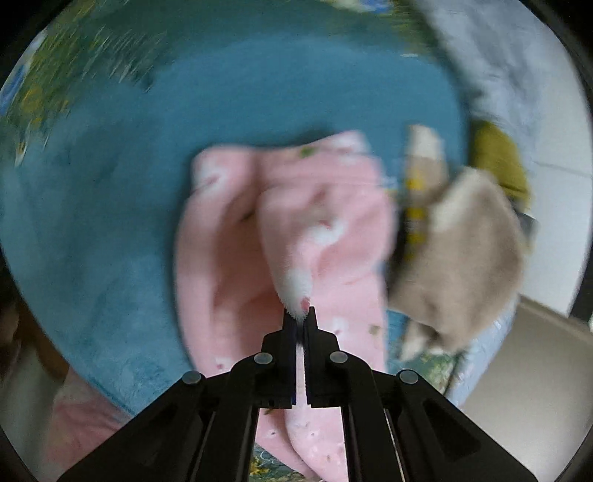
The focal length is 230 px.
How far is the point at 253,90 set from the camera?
7.73 inches

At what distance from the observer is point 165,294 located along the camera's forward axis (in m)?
0.202

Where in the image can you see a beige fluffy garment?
(463,260)

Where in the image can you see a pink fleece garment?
[289, 230]

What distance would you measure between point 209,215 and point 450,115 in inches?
21.40

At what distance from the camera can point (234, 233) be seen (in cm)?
18.0

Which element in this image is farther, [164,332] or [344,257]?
[164,332]

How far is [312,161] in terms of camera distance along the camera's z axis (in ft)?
0.544

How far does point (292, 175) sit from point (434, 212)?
25.4cm

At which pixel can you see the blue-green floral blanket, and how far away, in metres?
[111,185], 0.154 metres

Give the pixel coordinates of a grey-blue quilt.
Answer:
[500,74]

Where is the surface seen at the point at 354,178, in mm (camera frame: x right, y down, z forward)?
(47, -59, 166)

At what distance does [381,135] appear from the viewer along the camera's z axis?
0.287m

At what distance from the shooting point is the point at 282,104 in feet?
0.708

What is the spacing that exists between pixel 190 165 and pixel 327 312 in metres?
0.182

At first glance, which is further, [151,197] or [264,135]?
[264,135]

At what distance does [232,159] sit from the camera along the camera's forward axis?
0.589 ft

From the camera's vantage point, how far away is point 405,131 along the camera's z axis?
30.7 centimetres

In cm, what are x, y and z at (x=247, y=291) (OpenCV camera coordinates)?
(-3.9, 3.0, 18.1)

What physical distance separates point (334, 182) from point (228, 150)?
9.7 cm
